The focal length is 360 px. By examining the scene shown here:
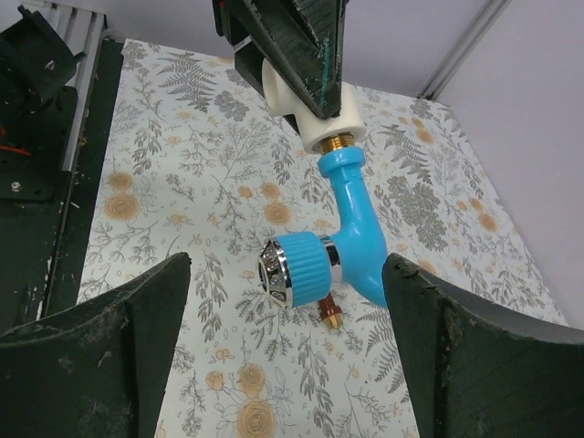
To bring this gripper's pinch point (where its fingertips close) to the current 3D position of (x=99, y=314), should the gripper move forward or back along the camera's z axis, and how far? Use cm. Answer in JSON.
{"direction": "back", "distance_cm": 6.3}

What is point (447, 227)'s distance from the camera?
1.992 feet

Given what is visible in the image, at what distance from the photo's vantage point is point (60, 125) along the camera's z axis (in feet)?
1.512

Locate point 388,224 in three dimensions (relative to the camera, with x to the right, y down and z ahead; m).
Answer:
(0.155, 0.007, 0.566)

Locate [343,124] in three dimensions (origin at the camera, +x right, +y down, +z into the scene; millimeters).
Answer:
(29, -52, 194)

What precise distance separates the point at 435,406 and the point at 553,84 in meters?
0.725

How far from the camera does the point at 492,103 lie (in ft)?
2.406

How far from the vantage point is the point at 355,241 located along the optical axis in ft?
0.623

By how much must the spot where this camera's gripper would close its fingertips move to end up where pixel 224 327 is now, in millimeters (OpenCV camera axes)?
(-72, 102, 249)

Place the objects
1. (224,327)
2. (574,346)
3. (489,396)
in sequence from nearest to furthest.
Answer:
1. (574,346)
2. (489,396)
3. (224,327)

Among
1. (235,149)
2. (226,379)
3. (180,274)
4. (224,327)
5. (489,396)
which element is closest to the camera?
(489,396)

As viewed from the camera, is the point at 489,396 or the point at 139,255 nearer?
the point at 489,396

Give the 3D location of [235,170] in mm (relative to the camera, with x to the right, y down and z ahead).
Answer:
(-81, -74, 529)

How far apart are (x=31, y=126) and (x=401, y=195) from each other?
0.542 meters

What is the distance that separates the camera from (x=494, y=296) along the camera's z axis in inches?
21.81

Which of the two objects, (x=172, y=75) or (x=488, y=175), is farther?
(x=488, y=175)

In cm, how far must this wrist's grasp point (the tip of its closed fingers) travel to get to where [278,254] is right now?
2.4

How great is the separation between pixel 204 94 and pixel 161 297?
0.546 m

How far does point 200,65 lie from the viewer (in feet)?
2.092

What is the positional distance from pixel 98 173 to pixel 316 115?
37.5 centimetres

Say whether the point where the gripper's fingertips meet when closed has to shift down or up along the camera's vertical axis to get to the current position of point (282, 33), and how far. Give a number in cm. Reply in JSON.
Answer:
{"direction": "up", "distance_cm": 11.5}

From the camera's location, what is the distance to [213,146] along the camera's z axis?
54.1cm

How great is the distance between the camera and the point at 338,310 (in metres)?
0.427

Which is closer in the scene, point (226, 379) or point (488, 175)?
point (226, 379)

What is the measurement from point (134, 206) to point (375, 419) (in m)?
0.378

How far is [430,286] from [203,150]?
0.475 meters

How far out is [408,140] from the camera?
2.340 ft
